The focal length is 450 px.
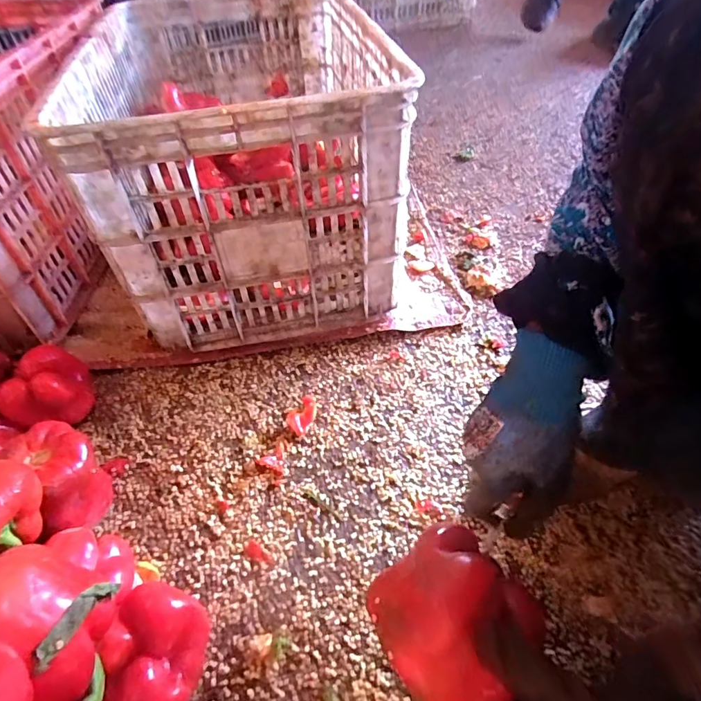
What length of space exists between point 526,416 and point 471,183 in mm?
669

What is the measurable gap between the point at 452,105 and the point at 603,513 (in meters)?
1.005

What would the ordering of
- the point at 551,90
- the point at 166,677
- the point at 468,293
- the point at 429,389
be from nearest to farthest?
the point at 166,677 < the point at 429,389 < the point at 468,293 < the point at 551,90

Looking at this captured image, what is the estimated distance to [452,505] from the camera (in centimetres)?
46.5

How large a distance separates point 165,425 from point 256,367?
0.130 meters

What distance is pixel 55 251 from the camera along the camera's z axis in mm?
589

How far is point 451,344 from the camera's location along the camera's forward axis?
1.986 ft

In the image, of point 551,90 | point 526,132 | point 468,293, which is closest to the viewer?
point 468,293

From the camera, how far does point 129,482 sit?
1.589 ft

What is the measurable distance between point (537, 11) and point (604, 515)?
4.944ft

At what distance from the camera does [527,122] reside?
3.458ft

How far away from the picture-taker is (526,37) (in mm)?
1398

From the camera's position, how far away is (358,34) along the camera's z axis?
568 mm

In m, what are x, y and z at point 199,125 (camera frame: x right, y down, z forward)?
(-0.130, -0.194, 0.381)

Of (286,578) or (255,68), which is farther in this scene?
(255,68)

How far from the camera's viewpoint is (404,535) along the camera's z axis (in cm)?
44.6

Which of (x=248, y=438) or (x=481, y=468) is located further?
(x=248, y=438)

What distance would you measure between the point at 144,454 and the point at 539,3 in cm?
162.9

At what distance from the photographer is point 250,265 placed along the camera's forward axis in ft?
1.666

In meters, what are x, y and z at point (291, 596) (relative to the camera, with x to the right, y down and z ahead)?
(-0.054, 0.225, 0.415)

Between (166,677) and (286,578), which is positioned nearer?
(166,677)

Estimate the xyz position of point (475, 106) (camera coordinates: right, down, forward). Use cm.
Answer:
(31.0, -60.6, 111.2)

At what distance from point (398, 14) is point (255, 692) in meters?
1.711
